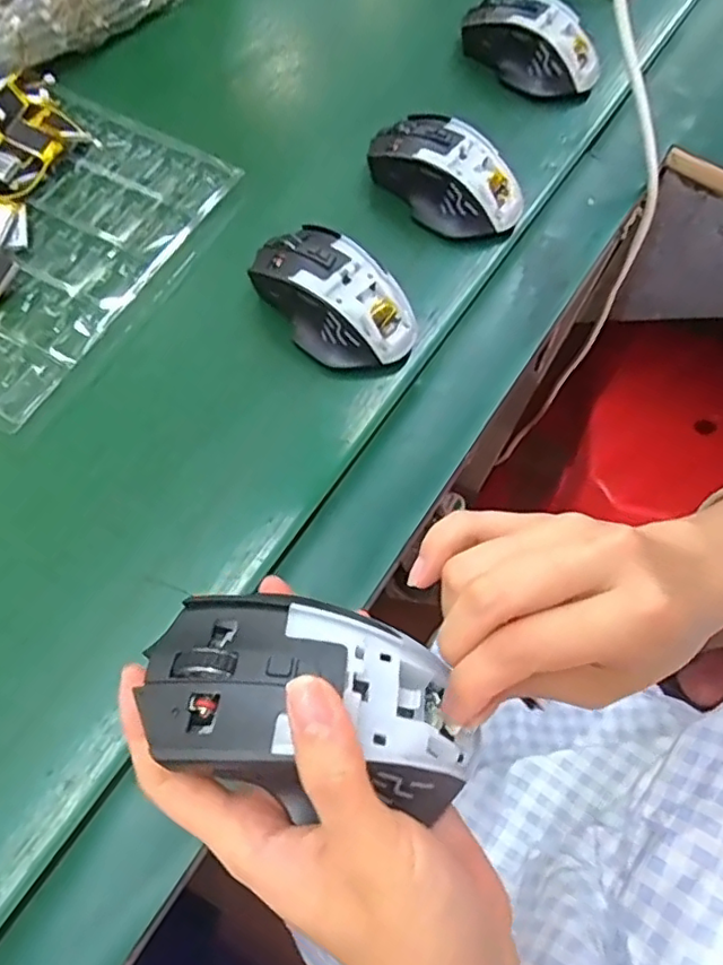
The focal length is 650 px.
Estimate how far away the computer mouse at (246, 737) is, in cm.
20.9
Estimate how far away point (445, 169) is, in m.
0.429
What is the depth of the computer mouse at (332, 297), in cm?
40.4
